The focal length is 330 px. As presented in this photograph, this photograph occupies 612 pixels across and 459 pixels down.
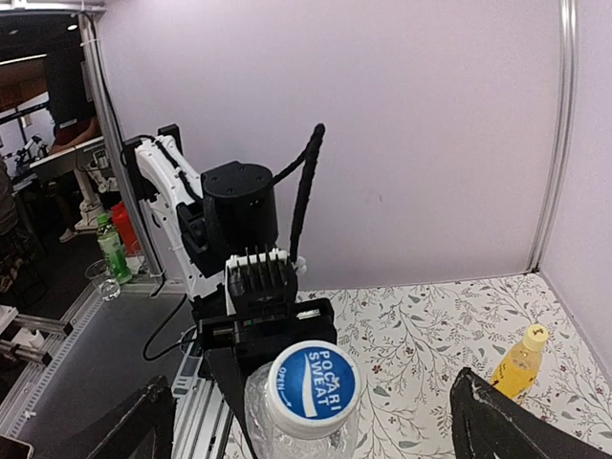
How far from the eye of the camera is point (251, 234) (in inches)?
9.95

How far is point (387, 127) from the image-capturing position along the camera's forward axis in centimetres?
62.2

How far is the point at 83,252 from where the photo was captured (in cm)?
258.6

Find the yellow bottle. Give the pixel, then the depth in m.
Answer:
(519, 363), 0.318 m

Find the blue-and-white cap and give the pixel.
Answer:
[312, 386]

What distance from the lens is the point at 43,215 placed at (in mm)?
2827

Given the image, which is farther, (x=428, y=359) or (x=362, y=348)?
(x=362, y=348)

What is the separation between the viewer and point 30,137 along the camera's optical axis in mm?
2538

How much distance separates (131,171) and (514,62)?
750 millimetres

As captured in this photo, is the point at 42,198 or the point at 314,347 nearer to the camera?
the point at 314,347

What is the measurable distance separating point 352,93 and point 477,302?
522 millimetres

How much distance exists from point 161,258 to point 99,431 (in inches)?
32.57

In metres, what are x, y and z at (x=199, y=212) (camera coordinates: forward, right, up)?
(0.351, -0.120, 0.017)

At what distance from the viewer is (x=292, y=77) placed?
1.927 ft

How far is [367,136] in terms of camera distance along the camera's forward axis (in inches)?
25.00

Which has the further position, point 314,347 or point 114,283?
point 114,283

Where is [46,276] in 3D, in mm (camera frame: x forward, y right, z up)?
(2279, -2364, -442)

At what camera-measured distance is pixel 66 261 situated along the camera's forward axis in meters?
2.487

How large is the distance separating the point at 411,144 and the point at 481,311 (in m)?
0.389
